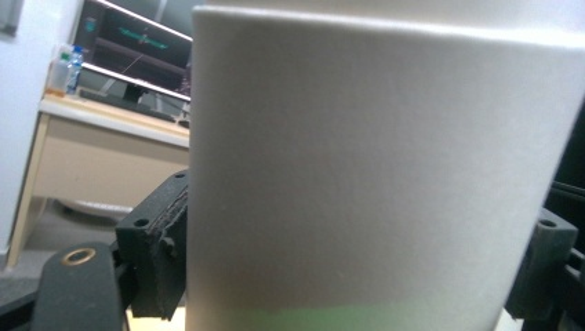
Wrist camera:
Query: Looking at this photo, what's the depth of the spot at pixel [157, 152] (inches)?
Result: 54.4
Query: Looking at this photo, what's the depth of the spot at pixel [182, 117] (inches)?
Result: 67.7
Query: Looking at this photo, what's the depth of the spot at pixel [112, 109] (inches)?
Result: 53.2
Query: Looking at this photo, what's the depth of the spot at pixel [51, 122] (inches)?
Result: 45.5
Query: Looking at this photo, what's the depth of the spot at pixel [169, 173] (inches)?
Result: 56.5
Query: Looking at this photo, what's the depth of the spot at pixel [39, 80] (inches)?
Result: 42.8
